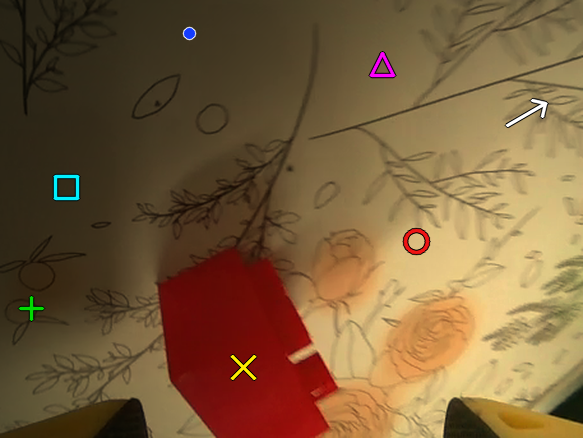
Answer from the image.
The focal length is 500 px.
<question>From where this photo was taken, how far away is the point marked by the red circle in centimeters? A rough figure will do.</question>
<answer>12</answer>
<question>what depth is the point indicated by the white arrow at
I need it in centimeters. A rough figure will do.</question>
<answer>12</answer>
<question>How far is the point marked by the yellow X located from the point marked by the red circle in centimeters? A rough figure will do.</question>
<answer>6</answer>
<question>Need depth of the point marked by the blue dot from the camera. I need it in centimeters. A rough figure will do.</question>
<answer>9</answer>
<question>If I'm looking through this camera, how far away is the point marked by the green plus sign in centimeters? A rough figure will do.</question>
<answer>10</answer>
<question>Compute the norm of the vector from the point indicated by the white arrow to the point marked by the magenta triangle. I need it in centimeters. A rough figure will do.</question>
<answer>4</answer>
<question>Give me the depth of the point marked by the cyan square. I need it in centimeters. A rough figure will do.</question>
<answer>9</answer>
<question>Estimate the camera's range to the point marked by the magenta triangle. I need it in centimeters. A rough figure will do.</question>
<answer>10</answer>
